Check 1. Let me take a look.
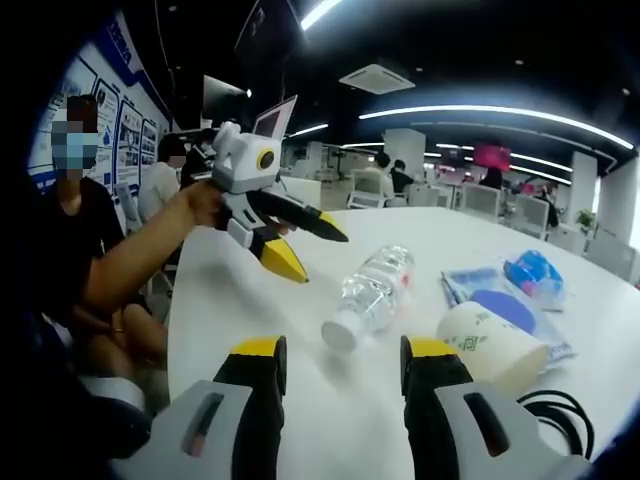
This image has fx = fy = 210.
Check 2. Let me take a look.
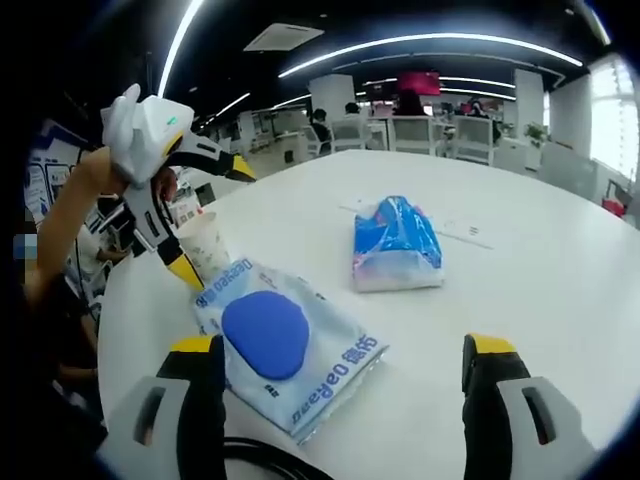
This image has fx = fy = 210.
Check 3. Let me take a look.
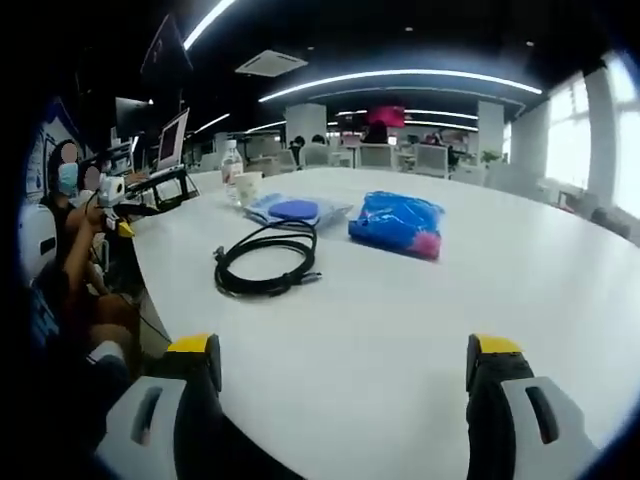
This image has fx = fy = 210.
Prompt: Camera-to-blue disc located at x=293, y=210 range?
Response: 39.1 centimetres

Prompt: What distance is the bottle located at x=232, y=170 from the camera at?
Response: 46.5 centimetres

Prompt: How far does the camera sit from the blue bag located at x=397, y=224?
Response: 27.3 centimetres

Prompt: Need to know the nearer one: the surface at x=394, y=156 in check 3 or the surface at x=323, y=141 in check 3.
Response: The surface at x=394, y=156 in check 3

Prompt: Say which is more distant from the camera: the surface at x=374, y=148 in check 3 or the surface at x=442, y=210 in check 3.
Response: The surface at x=374, y=148 in check 3

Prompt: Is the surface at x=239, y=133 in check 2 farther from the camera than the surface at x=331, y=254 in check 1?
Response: Yes

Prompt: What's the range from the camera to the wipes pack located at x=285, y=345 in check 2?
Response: 16.2 centimetres

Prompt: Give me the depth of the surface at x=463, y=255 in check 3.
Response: 26.8 centimetres

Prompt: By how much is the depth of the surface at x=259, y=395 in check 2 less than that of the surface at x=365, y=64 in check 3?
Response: 266.0 centimetres

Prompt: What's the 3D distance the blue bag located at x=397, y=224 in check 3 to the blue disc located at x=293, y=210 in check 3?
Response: 20.6 centimetres

